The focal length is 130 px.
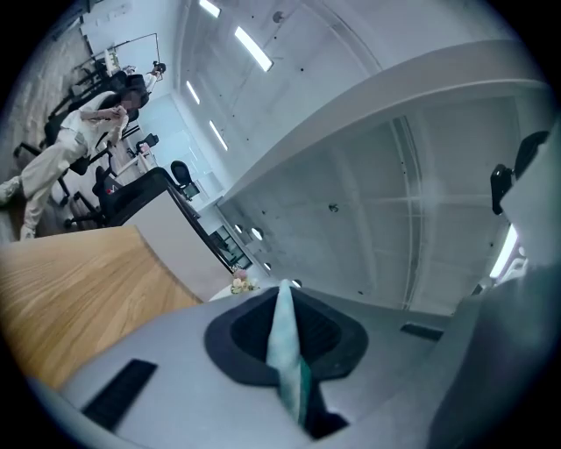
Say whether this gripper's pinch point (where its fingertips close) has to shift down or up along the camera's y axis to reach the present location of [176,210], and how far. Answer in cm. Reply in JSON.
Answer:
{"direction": "up", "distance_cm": 11.6}

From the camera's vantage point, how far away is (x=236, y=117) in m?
3.63

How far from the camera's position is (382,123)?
131.7 cm

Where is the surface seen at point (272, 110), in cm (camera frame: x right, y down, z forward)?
(-22.4, -273.4, 264.7)

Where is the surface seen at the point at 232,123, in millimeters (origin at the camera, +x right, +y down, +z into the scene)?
(-1781, -3658, 4002)

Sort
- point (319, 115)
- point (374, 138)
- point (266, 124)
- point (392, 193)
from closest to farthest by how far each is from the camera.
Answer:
point (319, 115), point (374, 138), point (392, 193), point (266, 124)

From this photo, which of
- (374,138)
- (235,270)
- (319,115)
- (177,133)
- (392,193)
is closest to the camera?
(235,270)

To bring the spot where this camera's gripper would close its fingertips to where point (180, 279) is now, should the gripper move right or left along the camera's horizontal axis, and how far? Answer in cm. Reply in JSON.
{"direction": "left", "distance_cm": 52.4}

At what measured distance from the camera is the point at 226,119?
3.94 m

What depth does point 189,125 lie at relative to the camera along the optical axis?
3.76 meters

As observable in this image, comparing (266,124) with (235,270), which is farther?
(266,124)

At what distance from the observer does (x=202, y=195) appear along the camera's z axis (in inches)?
186.67

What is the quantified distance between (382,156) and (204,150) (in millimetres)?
5583

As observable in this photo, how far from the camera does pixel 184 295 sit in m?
0.49

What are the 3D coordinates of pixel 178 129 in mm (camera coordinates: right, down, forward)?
(-3838, -3492, 3547)

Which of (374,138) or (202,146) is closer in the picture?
(374,138)

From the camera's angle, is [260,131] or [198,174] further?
[198,174]

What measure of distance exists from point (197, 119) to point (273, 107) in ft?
11.27

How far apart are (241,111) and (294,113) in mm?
2131

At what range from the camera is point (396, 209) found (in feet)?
6.40

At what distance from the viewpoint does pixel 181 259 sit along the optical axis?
559 mm

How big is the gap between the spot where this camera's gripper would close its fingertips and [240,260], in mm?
8549

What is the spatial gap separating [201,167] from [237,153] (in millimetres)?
1500

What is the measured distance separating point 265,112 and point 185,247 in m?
3.72

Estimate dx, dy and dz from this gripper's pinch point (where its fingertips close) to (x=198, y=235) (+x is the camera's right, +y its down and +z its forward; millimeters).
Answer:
(-432, 12, 500)

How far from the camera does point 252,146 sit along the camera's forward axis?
4007mm

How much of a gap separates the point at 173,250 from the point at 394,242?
3.48 m
